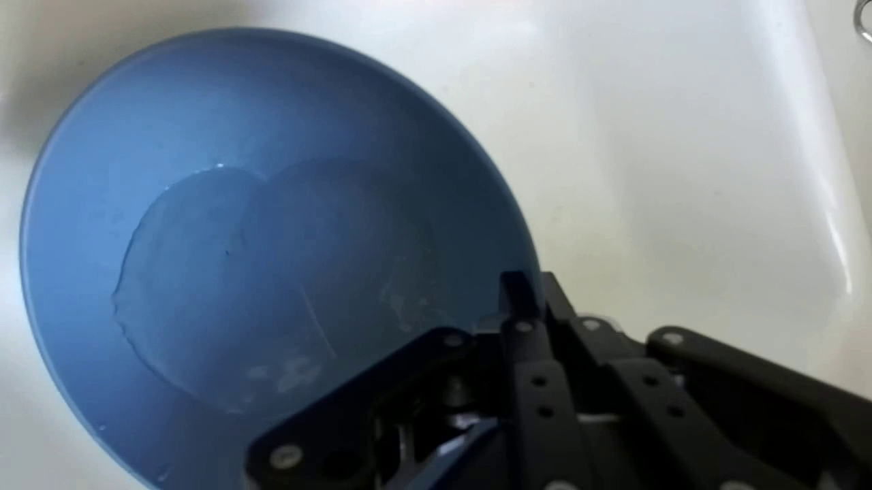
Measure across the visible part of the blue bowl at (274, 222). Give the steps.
Real size ≈ 15.4 cm
Edges: (48, 364), (433, 101)
Size in pixels = √((433 − 48)² + (364 − 101)²) = 466 px
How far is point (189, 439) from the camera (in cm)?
18.7
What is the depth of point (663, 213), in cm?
50.3
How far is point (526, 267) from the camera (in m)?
0.16
